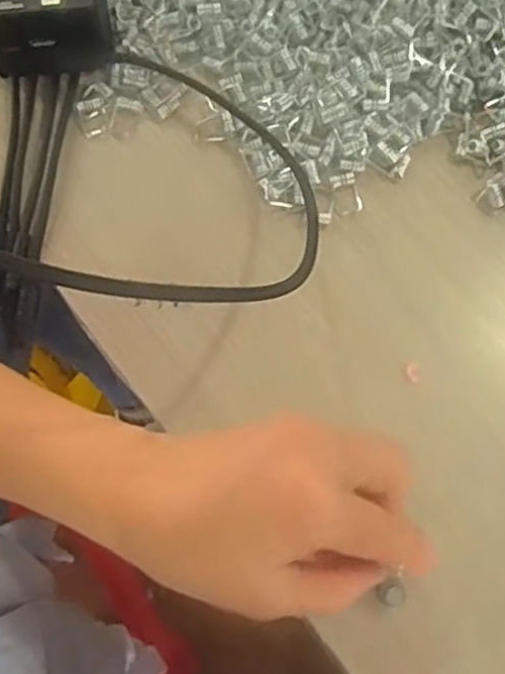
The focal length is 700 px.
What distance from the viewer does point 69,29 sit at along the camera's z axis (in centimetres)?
37.0

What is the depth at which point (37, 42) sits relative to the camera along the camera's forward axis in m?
0.375

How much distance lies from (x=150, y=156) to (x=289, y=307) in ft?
0.377

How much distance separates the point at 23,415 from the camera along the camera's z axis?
0.914ft

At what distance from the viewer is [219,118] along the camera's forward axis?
384 millimetres

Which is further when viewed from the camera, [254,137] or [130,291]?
[254,137]

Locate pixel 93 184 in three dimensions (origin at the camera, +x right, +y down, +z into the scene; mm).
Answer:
(-87, -84, 380)

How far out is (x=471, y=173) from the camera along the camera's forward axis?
37.9cm

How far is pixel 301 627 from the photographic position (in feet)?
3.499

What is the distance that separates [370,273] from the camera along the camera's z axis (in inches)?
14.50

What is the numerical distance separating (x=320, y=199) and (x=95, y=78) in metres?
0.146

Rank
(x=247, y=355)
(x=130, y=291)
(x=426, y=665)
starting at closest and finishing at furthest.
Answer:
1. (x=130, y=291)
2. (x=426, y=665)
3. (x=247, y=355)

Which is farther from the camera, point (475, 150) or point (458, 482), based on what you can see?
point (475, 150)

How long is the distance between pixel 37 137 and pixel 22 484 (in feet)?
0.680

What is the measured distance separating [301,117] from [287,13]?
0.065m

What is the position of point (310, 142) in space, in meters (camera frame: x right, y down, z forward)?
(0.032, -0.107, 0.377)

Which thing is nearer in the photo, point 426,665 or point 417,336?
point 426,665

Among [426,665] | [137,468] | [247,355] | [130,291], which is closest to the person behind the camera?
[130,291]

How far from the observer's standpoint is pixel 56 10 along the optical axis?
0.357 meters

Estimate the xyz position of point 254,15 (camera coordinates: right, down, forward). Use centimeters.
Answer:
(0.1, -18.4, 38.9)

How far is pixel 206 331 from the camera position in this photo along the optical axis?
0.358 m

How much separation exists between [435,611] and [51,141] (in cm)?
30.8

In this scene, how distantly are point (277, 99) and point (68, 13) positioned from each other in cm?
12.0
